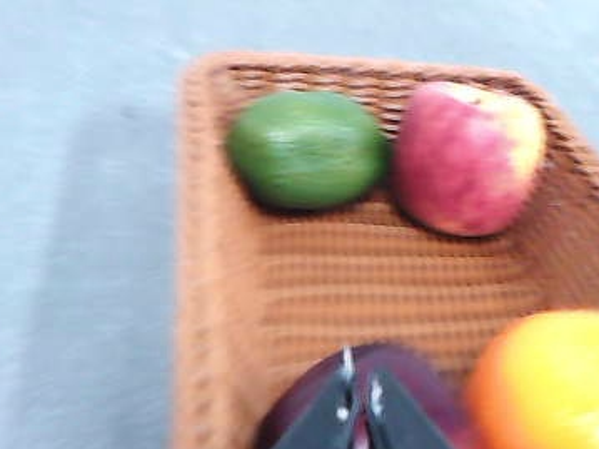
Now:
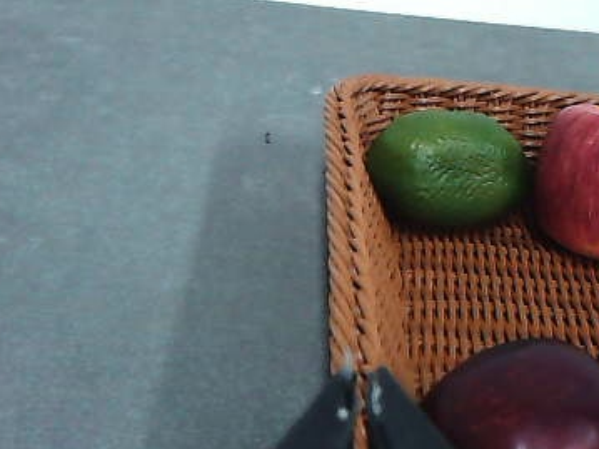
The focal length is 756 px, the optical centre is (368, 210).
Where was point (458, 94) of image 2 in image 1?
[319, 70]
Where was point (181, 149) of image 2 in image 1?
[33, 129]
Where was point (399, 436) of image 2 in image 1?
on the gripper
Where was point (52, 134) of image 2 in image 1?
out of view
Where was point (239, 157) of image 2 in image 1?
[97, 136]
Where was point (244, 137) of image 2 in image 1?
[103, 112]
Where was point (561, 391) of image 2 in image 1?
hidden
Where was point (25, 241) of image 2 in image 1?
out of view
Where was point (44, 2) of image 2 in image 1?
out of view
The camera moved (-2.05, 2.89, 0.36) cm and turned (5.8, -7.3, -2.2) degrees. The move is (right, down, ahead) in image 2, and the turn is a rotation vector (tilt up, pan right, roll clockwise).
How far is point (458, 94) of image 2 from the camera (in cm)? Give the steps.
Same point in image 1: (319, 70)
Lens distortion: small
Corrected for the turn = (319, 70) rotated by (-5.8, 7.3, 2.2) degrees = (419, 148)
Parallax in y = 148 - 94 = 54 px
Pixels from centre = 148 - 210 = -62 px
Depth = (focal length × move down - pixels from centre × move ahead) / parallax = (756 × 2.89 - (-62) × 0.36) / 54 = (2184.84 - (-22.32)) / 54 = 2207.16 / 54 = 40.9 cm
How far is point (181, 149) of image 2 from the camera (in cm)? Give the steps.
Same point in image 1: (33, 129)
Lens distortion: small
Corrected for the turn = (33, 129) rotated by (-5.8, 7.3, 2.2) degrees = (146, 198)
Parallax in y = 198 - 149 = 49 px
Pixels from centre = 198 - 210 = -12 px
Depth = (focal length × move down - pixels from centre × move ahead) / parallax = (756 × 2.89 - (-12) × 0.36) / 49 = (2184.84 - (-4.32)) / 49 = 2189.16 / 49 = 44.7 cm
